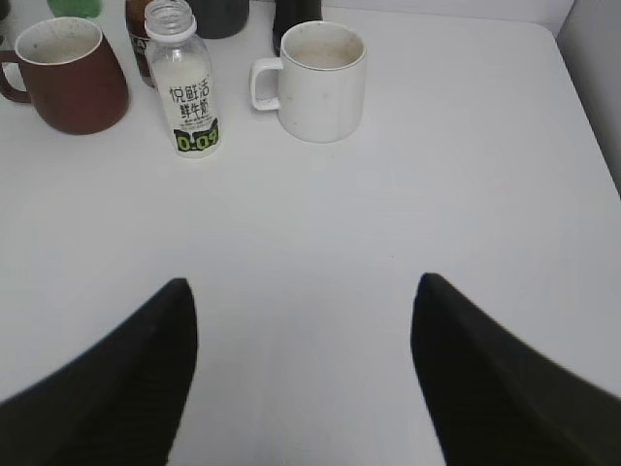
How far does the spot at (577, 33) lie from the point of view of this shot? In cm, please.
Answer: 60.3 cm
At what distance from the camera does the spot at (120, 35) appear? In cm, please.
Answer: 58.5 cm
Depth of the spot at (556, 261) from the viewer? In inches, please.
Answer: 15.9 in
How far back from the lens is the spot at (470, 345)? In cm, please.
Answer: 8.7 cm
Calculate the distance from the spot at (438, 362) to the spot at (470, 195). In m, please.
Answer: 0.366 m
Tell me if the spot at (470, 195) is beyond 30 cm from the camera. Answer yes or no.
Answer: yes
